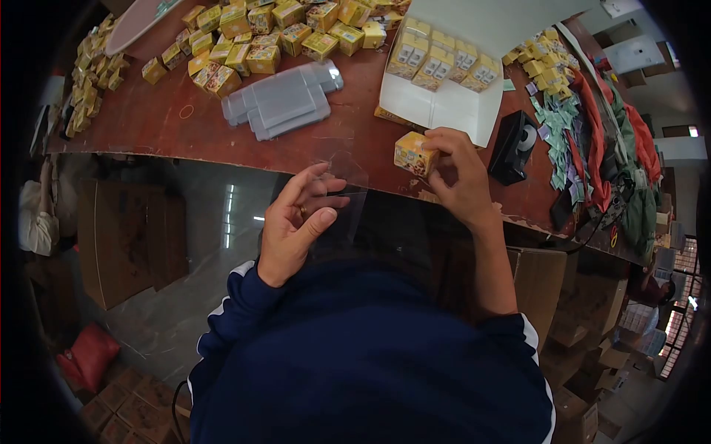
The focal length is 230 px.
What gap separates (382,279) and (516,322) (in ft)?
0.770

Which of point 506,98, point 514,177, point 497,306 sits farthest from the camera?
point 506,98

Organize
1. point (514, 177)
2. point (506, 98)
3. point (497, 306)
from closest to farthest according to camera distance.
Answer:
point (497, 306), point (514, 177), point (506, 98)

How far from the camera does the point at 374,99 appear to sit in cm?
35.1

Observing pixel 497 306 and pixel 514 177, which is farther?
pixel 514 177

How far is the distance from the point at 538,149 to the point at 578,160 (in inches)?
6.86

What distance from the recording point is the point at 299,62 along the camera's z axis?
326 millimetres

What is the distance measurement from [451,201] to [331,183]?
0.157 meters

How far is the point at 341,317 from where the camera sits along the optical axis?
24.6cm

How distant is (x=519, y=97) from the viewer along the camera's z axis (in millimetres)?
414

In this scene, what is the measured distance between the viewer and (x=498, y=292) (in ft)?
0.982

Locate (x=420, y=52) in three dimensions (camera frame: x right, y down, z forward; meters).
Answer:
(0.084, -0.265, 0.278)

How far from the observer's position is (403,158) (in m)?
0.283

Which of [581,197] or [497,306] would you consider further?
[581,197]

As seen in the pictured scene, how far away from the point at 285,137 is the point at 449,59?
0.991ft

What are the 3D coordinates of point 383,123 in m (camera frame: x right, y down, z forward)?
(0.028, -0.165, 0.356)

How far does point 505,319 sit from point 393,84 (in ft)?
1.480

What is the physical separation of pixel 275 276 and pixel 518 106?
62.0 centimetres

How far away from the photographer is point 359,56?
34.1 cm

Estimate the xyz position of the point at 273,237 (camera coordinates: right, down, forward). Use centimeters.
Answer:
(-10.3, 1.8, 23.5)

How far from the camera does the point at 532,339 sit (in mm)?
255

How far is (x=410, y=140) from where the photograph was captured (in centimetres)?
27.9
